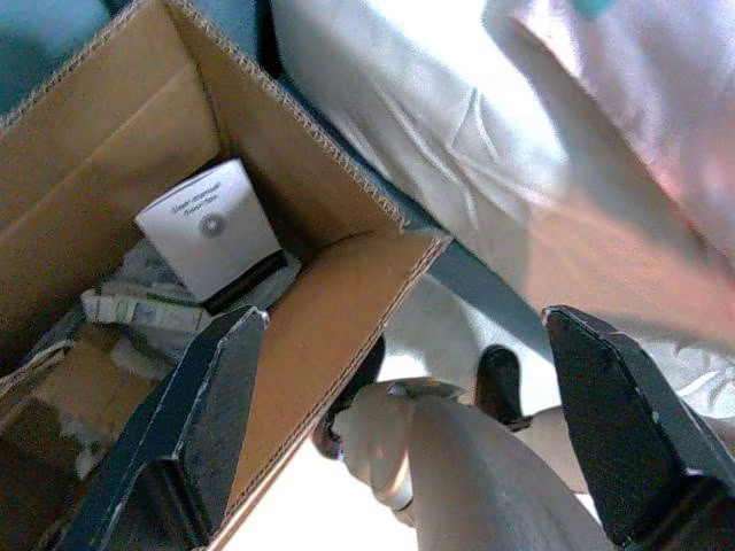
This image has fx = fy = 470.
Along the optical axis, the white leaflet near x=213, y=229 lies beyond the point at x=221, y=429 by 421 mm.
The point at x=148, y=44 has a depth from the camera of 289 mm.
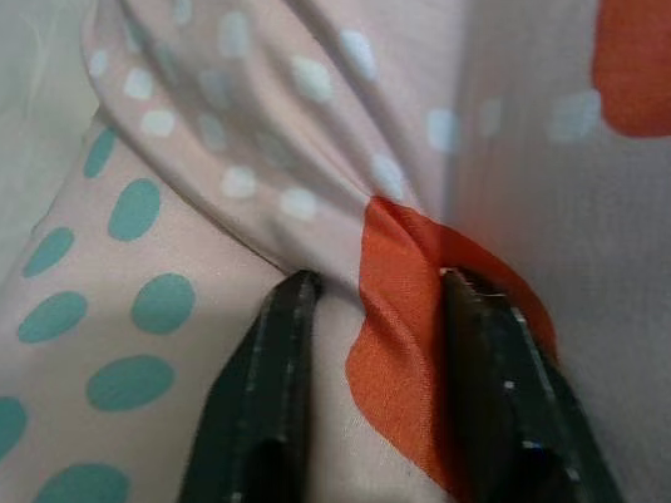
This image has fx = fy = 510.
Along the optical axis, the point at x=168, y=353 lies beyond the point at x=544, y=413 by 38 mm.
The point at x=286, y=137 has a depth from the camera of 100 mm.
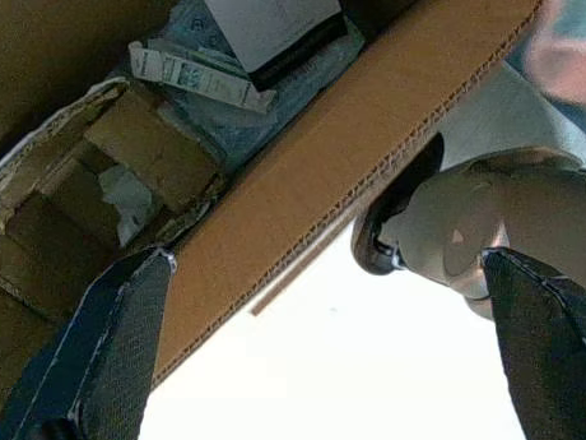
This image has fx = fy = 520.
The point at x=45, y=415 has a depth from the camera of 64 mm.
